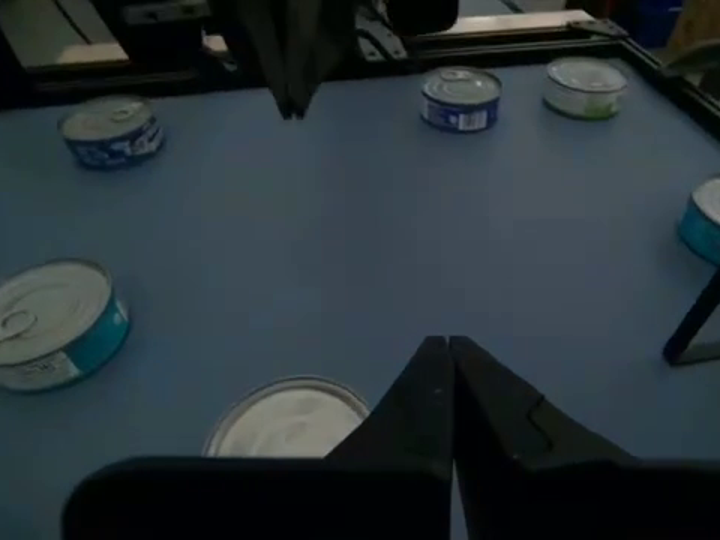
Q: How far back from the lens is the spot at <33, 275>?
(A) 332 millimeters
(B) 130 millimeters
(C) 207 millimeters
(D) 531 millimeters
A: (A)
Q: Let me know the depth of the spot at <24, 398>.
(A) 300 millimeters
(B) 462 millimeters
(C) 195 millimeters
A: (A)
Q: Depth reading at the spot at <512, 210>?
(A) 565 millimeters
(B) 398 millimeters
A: (B)
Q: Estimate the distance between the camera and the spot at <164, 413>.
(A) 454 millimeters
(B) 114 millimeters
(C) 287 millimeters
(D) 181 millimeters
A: (C)
